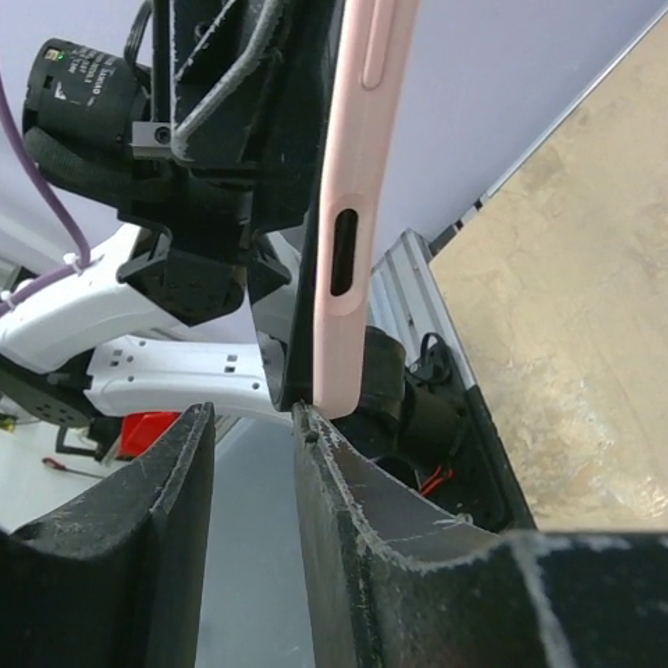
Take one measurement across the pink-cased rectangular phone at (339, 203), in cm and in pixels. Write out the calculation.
True size: about 1.1 cm
Opposite edges: (318, 201), (376, 209)
Size in pixels = sqrt((376 - 318)^2 + (209 - 201)^2) = 59 px
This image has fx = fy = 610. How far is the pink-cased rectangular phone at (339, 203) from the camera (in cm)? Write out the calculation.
Depth = focal length * true size / size in pixels = 610 * 1.1 / 59 = 11.4 cm
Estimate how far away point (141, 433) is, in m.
1.363
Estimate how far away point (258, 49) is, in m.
0.136
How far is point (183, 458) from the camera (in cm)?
10.4
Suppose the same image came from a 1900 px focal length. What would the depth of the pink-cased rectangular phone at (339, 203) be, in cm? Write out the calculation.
Depth = focal length * true size / size in pixels = 1900 * 1.1 / 59 = 35.4 cm
